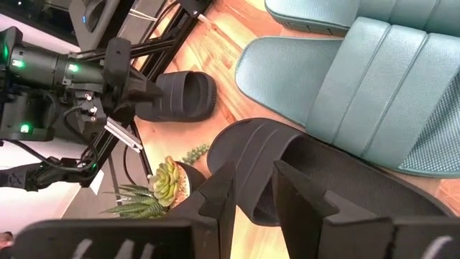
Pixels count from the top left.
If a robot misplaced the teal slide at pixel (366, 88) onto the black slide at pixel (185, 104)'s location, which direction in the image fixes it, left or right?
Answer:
right
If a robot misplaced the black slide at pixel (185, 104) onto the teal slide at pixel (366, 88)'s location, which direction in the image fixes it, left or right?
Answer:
left
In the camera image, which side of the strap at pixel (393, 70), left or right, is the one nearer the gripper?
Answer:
left
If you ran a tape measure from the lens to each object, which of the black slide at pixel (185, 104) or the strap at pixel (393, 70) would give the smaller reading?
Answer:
the strap
